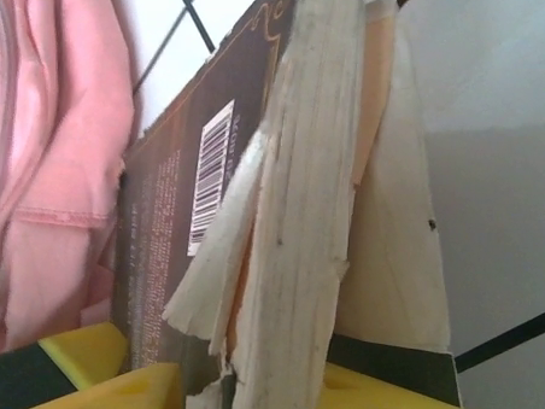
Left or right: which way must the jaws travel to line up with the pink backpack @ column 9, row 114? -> left
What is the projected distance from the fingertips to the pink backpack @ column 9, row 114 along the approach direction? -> approx. 18.3 cm
